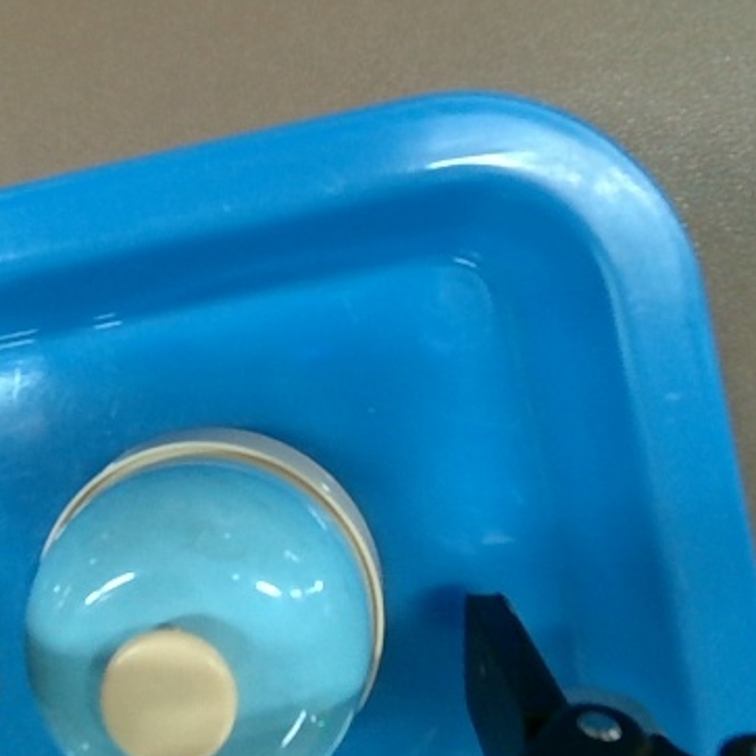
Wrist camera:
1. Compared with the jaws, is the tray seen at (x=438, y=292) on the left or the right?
right
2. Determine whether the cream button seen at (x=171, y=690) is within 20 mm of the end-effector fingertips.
no
